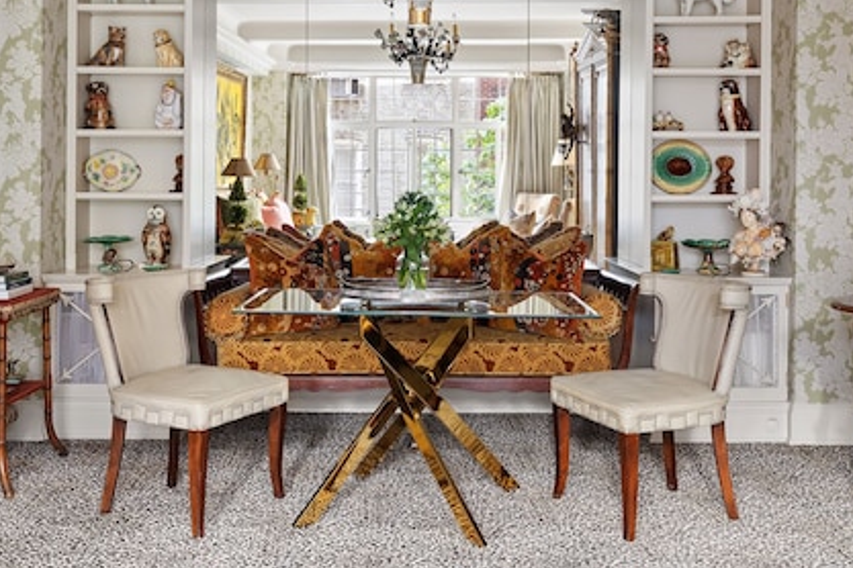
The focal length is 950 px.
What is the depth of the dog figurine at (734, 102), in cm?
509.8
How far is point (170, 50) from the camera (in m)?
5.195
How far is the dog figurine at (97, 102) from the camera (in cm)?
516.4
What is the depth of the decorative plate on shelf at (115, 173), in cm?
521.1
